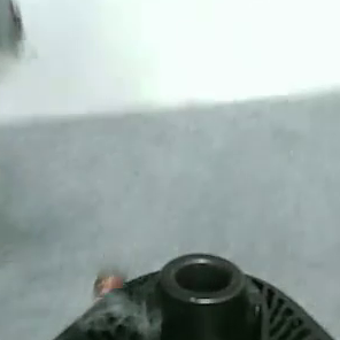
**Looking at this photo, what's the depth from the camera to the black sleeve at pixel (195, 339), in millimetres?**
about 109 millimetres

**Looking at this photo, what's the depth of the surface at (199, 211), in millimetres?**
about 359 millimetres

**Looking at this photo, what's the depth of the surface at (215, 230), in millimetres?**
about 336 millimetres

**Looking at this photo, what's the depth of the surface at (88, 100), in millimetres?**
about 552 millimetres

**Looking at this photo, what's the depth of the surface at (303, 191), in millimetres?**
about 348 millimetres

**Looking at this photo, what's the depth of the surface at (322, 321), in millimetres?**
about 248 millimetres

